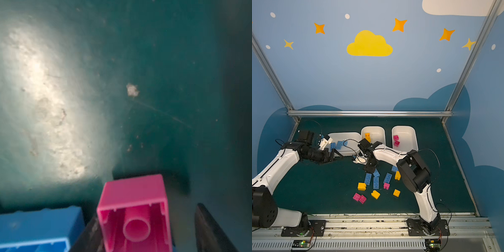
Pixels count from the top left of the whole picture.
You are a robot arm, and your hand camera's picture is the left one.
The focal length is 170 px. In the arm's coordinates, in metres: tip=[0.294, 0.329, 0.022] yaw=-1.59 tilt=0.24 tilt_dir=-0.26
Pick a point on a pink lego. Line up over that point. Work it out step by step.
Pink lego: at (135, 222)
Spot straight below the gripper: (146, 214)
Gap right in the image ≈ -0.006 m
Gap up in the image ≈ 0.003 m
Image right, in the arm's axes = (cos(yaw), sin(yaw)) = (cos(-1.59), sin(-1.59)) = (-0.019, -1.000)
Image up, in the arm's axes = (-sin(yaw), cos(yaw)) = (1.000, -0.019)
Move = gap right * image right + gap up * image up = -0.006 * (-0.019, -1.000) + 0.003 * (1.000, -0.019) = (0.003, 0.006) m
Goal = tip + move = (0.294, 0.329) + (0.003, 0.006) = (0.297, 0.335) m
Length of the move = sqrt(0.003^2 + 0.006^2) = 0.007 m
Lined up before moving (within 0.02 m)? 0.007 < 0.02, so yes
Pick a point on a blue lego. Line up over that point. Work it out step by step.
Blue lego: at (5, 242)
Spot straight below the gripper: (146, 214)
Gap right in the image ≈ -0.068 m
Gap up in the image ≈ -0.002 m
Image right, in the arm's axes = (cos(yaw), sin(yaw)) = (cos(-1.59), sin(-1.59)) = (-0.019, -1.000)
Image up, in the arm's axes = (-sin(yaw), cos(yaw)) = (1.000, -0.019)
Move = gap right * image right + gap up * image up = -0.068 * (-0.019, -1.000) + (-0.002) * (1.000, -0.019) = (-0.001, 0.068) m
Goal = tip + move = (0.294, 0.329) + (-0.001, 0.068) = (0.293, 0.397) m
Length of the move = sqrt((-0.001)^2 + 0.068^2) = 0.068 m
Lined up before moving (within 0.02 m)? 0.068 >= 0.02, so no
